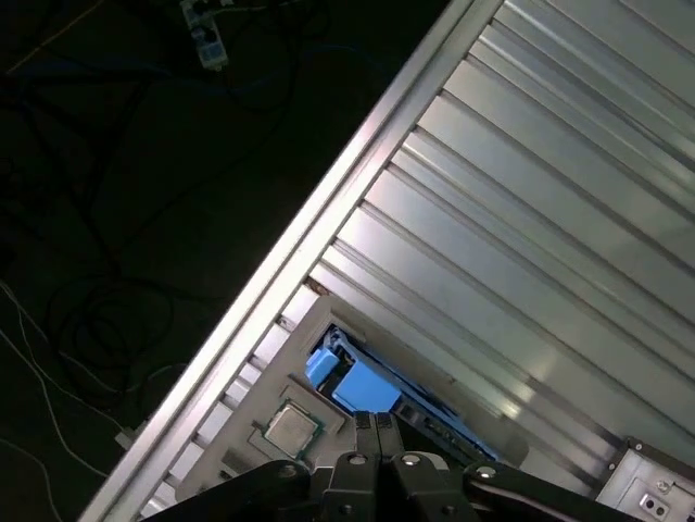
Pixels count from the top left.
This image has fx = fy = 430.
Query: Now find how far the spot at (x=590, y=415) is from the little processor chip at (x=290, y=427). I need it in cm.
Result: 25.4 centimetres.
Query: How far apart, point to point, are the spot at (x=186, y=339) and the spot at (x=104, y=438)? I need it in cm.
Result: 35.0 centimetres.
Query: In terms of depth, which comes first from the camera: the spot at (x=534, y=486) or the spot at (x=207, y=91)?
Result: The spot at (x=534, y=486).
